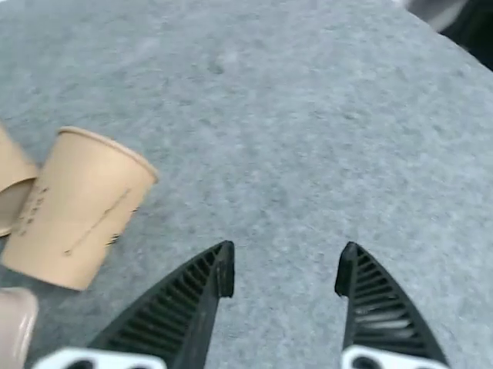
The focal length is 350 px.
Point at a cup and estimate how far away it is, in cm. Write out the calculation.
Pixel: (78, 207)
Edge pixels: (49, 282), (114, 141)
Size in the image = √((114 - 49)² + (282 - 141)²) = 155 px
True size ≈ 8.7 cm
Depth = focal length × true size / size in the image = 350 × 8.7 / 155 = 19.6 cm
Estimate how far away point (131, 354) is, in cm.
7.8
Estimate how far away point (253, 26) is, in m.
0.354
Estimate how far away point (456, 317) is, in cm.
24.3
